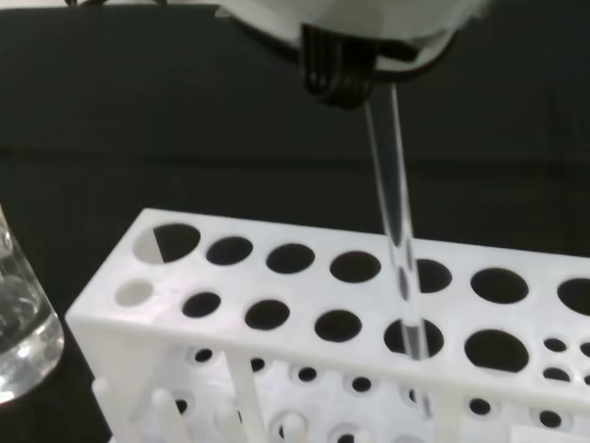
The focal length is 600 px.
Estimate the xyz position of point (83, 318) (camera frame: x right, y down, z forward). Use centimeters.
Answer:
(-8.6, 3.9, 24.5)

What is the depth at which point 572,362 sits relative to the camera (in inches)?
8.12

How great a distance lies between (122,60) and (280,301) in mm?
494

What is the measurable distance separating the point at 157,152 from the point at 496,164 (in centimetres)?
27.0

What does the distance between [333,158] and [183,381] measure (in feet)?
0.728

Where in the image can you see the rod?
(396,213)

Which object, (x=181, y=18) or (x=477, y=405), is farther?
(x=181, y=18)

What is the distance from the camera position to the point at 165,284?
0.254 m

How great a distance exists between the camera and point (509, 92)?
1.693 ft

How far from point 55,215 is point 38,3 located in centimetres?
312.8

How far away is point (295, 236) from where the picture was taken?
27.0 cm

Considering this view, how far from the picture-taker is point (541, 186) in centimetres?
41.5

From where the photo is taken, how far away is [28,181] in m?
0.487

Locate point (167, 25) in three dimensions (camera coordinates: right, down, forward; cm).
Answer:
(-15.1, -23.2, 71.2)

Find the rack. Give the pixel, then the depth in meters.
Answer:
[293,320], 0.231 meters

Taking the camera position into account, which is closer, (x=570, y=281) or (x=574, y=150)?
(x=570, y=281)

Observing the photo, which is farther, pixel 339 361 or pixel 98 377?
pixel 98 377

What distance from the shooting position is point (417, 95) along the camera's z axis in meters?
0.529

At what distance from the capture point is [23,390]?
325 millimetres
